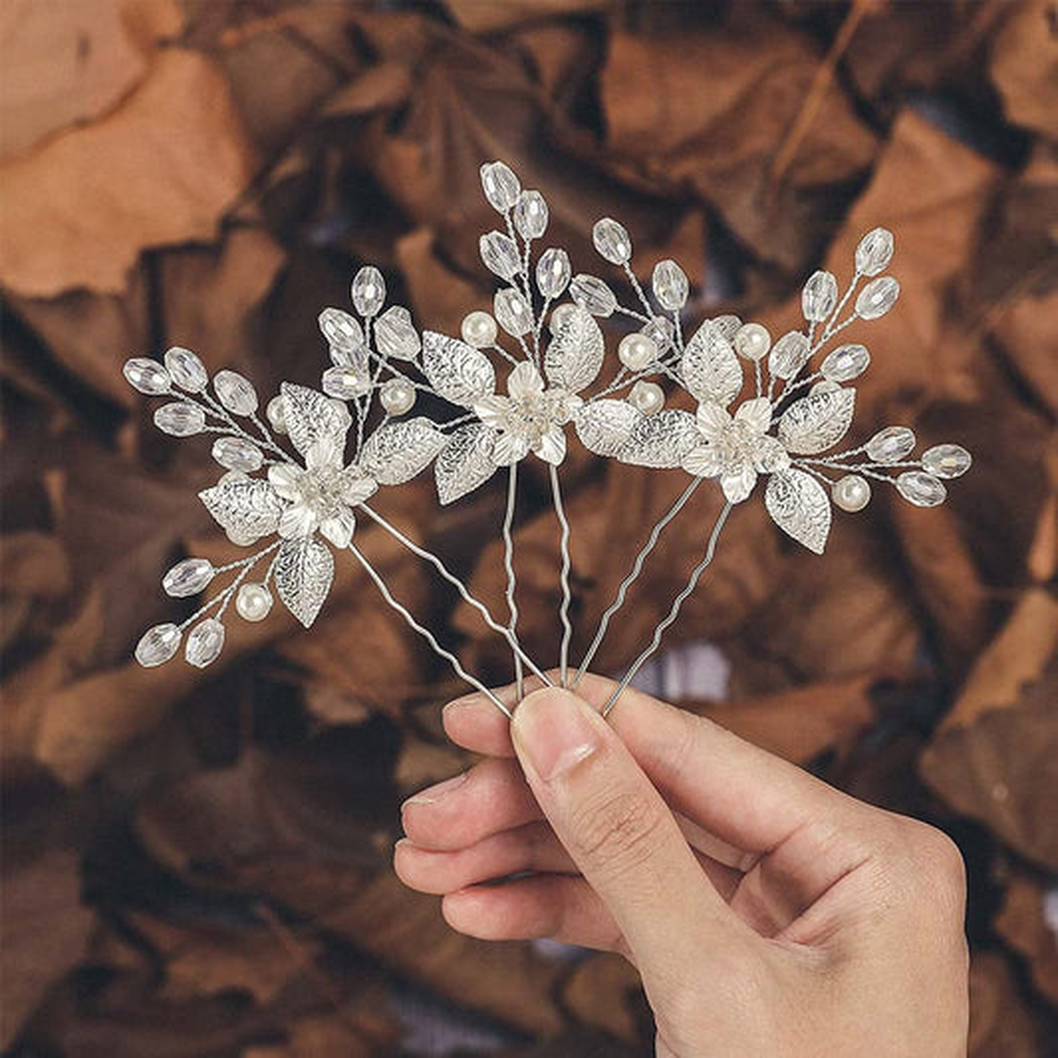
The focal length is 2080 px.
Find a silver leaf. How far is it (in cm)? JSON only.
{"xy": [304, 576], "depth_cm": 39.3}
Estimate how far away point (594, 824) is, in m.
0.390
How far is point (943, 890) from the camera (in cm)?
41.6
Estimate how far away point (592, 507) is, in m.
0.523
